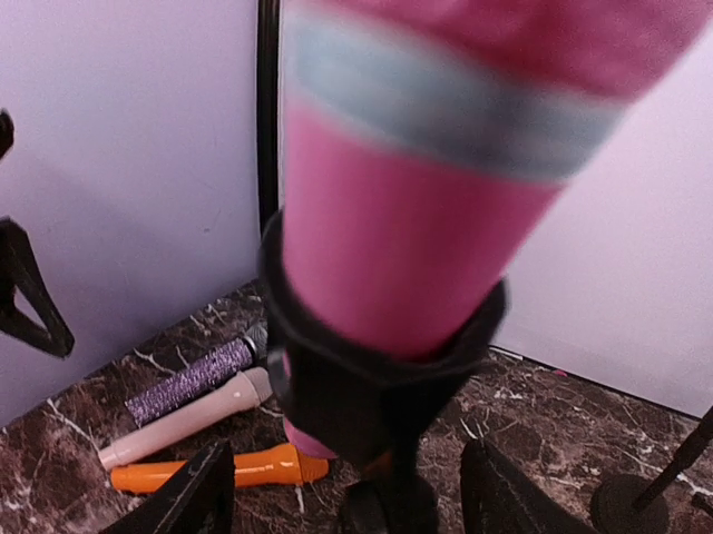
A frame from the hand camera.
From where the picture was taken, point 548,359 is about 0.558 m away.
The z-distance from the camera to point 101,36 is 0.376 m.
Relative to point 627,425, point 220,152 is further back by 0.221 m.
